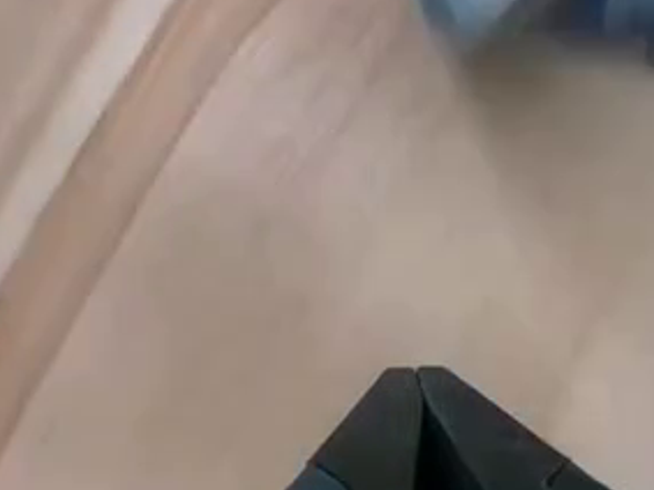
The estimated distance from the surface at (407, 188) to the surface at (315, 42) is 2.8 cm.
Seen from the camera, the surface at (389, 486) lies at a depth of 6.8 cm.
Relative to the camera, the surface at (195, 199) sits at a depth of 11.9 cm.
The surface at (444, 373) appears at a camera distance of 10.3 cm.
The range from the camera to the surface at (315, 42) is 12.2 cm.
